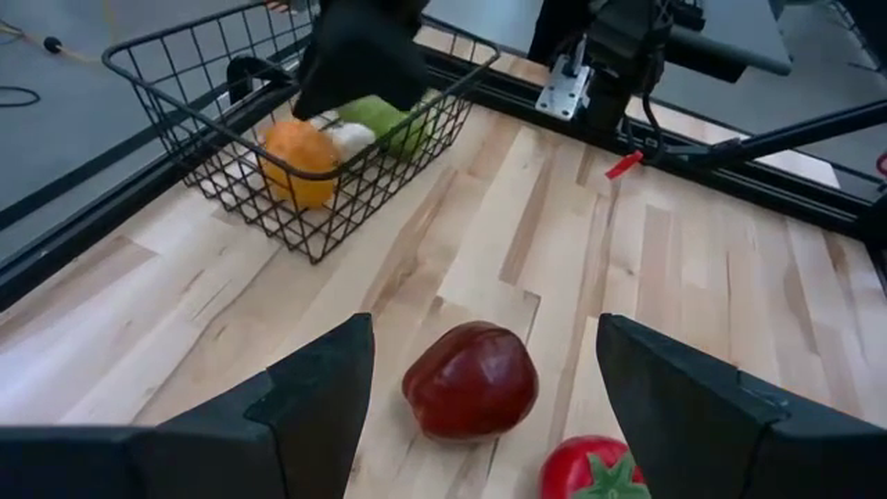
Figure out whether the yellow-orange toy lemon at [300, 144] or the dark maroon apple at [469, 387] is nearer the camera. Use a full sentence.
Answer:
Of the dark maroon apple at [469, 387] and the yellow-orange toy lemon at [300, 144], the one in front from the camera's view is the dark maroon apple.
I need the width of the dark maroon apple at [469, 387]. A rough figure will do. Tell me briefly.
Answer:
The dark maroon apple at [469, 387] is roughly 8 cm across.
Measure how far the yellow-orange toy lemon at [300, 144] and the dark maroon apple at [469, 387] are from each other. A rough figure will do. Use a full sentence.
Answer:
distance from the yellow-orange toy lemon at [300, 144] to the dark maroon apple at [469, 387] is roughly 26 cm
